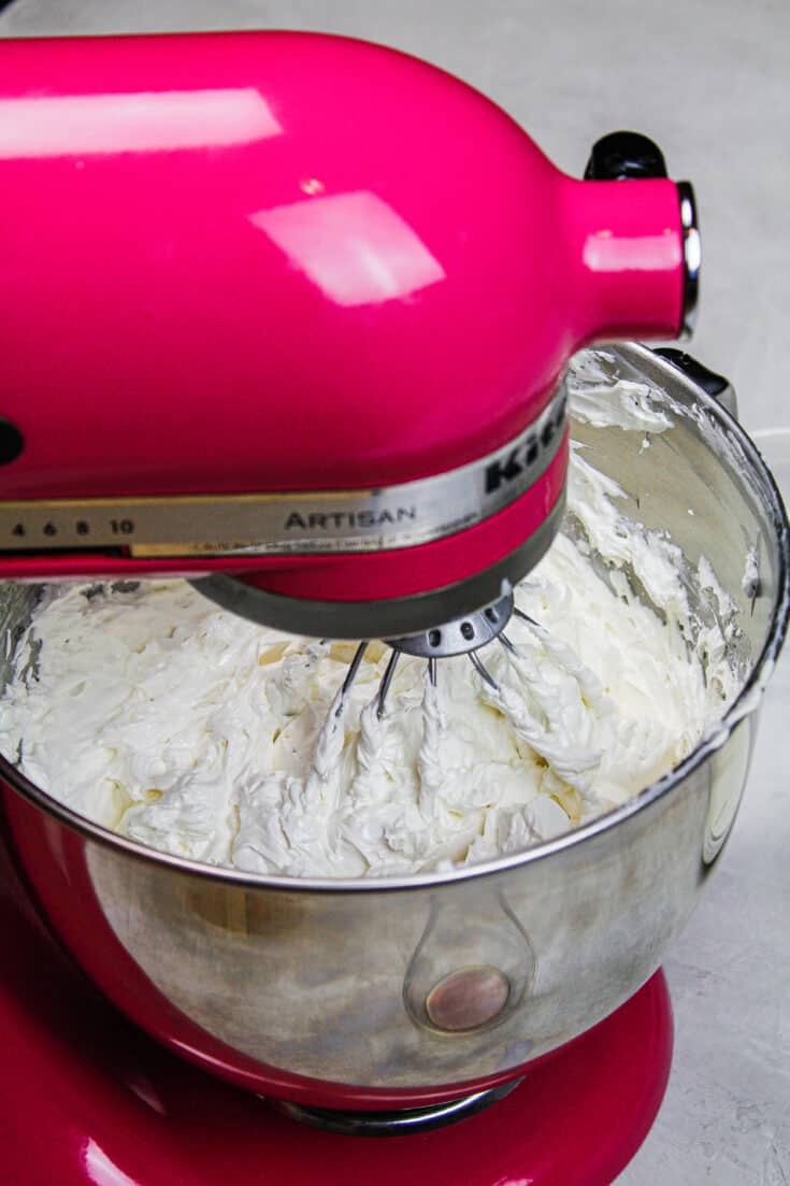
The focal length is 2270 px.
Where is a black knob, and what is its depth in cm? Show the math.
Position in the image: (625, 158)
Opposite edges: (587, 161), (662, 156)
Size in pixels = sqrt((662 - 587)^2 + (161 - 156)^2) = 75 px
True size ≈ 2.3 cm
Distance = focal length * true size / size in pixels = 2270 * 2.3 / 75 = 69.6 cm
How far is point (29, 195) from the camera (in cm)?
53.8
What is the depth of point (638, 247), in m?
0.56
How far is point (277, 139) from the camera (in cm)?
54.1
